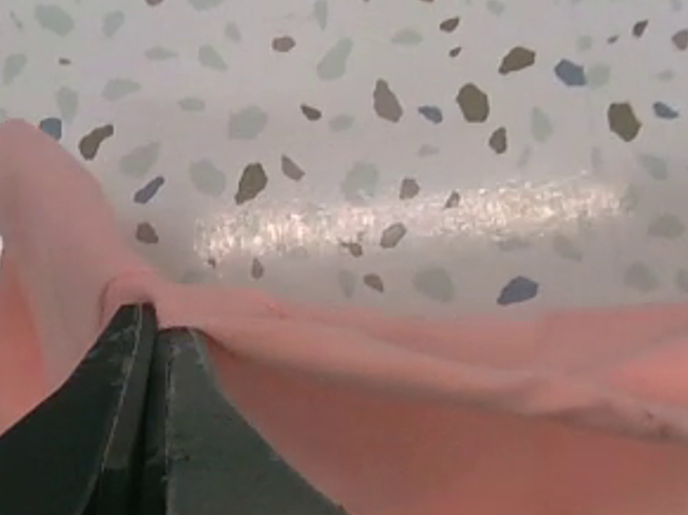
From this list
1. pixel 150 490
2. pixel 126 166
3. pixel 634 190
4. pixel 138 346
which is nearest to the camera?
pixel 150 490

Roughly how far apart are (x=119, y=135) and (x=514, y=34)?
19.2 cm

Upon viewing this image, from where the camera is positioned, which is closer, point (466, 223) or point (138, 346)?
point (138, 346)

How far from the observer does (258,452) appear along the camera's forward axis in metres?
0.090

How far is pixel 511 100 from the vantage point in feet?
1.444

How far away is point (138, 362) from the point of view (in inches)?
4.47

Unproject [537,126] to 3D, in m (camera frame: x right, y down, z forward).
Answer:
(0.089, -0.061, 0.441)

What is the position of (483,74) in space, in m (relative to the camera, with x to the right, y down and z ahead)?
(0.064, -0.086, 0.440)

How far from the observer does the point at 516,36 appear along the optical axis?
0.444m

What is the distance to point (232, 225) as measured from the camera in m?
0.412

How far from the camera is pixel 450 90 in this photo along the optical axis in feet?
1.431

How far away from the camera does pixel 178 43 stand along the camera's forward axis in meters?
0.418

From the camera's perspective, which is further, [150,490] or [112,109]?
[112,109]

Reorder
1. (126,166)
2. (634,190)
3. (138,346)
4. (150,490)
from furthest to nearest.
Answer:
1. (634,190)
2. (126,166)
3. (138,346)
4. (150,490)

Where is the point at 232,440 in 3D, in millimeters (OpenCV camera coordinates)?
(-11, 18, 92)

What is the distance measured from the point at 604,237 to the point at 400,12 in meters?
0.139

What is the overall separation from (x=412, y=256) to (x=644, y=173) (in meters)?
0.116

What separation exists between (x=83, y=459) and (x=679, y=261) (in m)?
0.399

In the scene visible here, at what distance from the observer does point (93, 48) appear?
1.348 feet

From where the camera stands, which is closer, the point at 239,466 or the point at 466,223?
the point at 239,466

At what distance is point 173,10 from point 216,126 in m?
0.060

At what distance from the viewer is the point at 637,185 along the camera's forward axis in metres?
0.445

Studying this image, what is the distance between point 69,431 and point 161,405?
1.3cm
